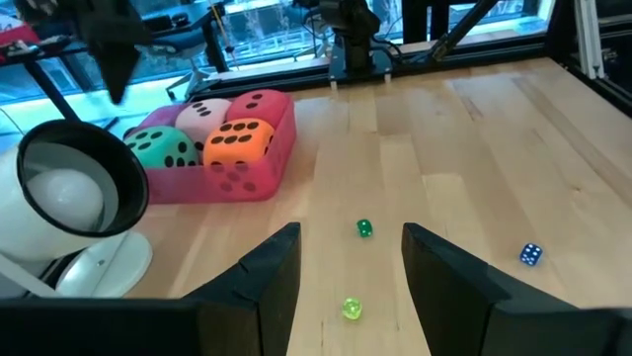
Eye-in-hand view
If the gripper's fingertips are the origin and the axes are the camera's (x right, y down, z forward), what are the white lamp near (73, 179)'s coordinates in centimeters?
(-23.0, -2.0, 17.3)
